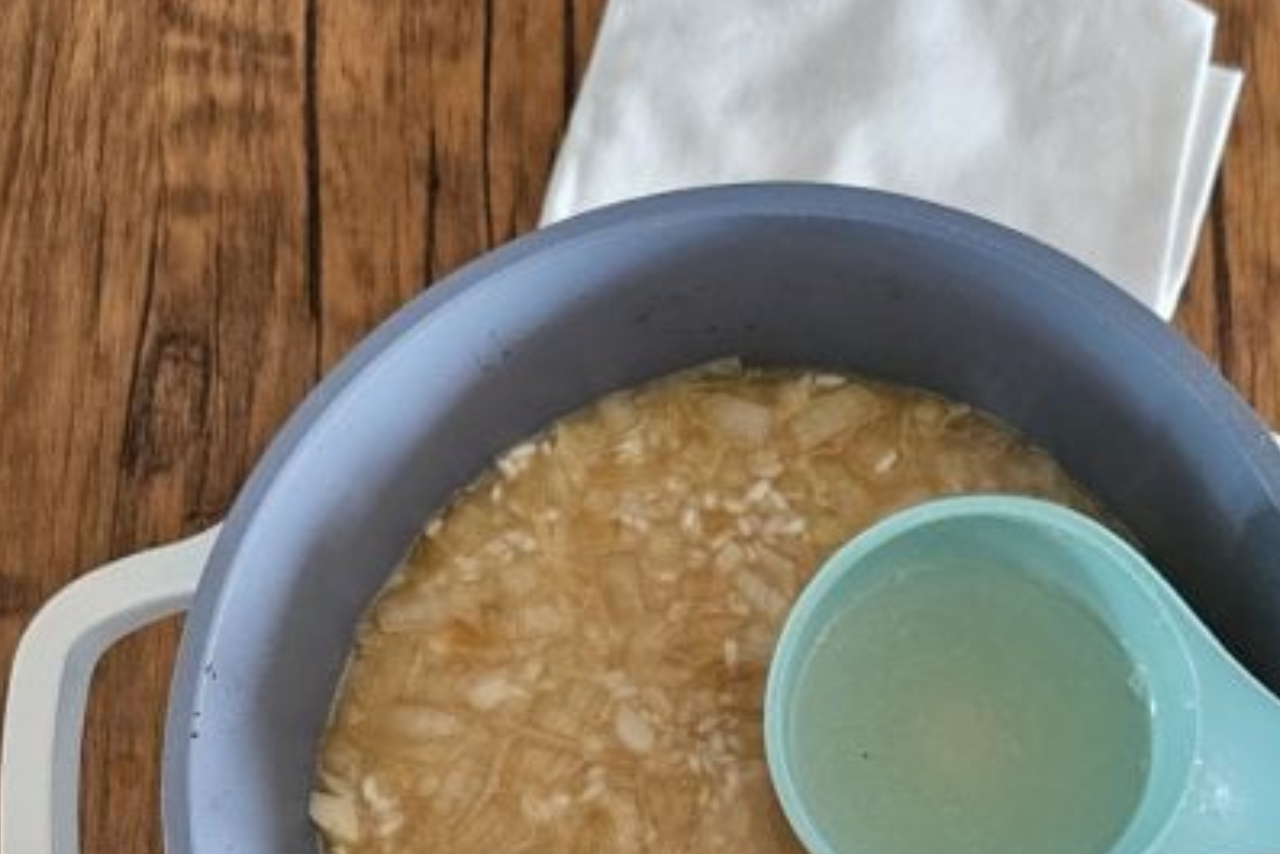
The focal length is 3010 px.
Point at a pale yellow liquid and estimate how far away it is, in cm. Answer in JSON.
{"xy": [968, 736], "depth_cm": 65.3}
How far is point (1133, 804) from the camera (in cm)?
62.9
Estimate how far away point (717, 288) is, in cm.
65.9
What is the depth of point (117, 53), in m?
0.760
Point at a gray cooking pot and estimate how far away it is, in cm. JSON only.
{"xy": [491, 404], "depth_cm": 66.8}
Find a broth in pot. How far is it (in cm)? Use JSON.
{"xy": [675, 852], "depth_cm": 66.3}
